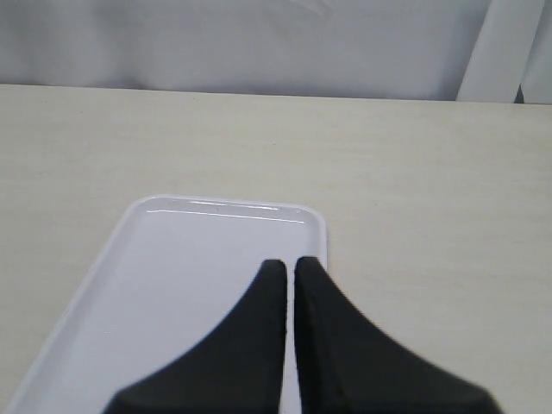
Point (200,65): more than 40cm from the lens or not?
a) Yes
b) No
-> a) Yes
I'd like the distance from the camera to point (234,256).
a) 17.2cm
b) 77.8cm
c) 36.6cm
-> c) 36.6cm
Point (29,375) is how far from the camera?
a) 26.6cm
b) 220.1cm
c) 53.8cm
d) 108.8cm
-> a) 26.6cm
